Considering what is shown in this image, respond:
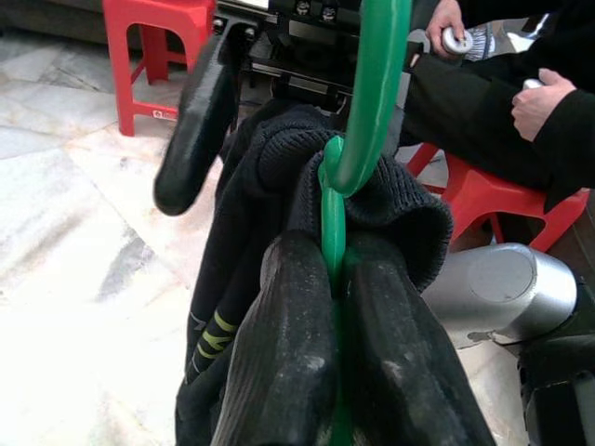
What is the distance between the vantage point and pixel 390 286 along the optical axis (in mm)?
66

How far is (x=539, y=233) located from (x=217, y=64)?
88.9 centimetres

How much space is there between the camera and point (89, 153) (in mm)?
1171

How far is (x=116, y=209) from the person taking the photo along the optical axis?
106.8 centimetres

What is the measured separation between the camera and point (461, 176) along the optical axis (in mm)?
760

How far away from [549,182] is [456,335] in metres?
0.515

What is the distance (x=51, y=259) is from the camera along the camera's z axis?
3.079ft

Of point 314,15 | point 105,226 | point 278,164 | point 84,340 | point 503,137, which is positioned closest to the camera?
point 278,164

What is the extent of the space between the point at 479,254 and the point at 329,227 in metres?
0.294

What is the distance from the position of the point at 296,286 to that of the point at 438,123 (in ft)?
2.313

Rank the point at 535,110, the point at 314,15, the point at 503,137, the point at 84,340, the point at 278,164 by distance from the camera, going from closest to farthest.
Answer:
the point at 278,164 < the point at 314,15 < the point at 535,110 < the point at 503,137 < the point at 84,340

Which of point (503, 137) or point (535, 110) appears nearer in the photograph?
point (535, 110)

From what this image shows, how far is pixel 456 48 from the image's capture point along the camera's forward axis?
2.206ft

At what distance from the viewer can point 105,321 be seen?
34.53 inches

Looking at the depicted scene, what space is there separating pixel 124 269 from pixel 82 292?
0.106 m

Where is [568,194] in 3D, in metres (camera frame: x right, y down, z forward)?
(0.485, -0.048, 0.683)

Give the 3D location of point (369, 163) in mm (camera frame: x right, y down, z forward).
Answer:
(12, -10, 67)

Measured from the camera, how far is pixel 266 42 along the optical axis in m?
0.162

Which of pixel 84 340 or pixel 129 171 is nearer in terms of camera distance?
pixel 84 340

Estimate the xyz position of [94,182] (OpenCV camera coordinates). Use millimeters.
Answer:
(-621, -114, 1108)

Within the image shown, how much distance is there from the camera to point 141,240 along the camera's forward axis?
1.025 m
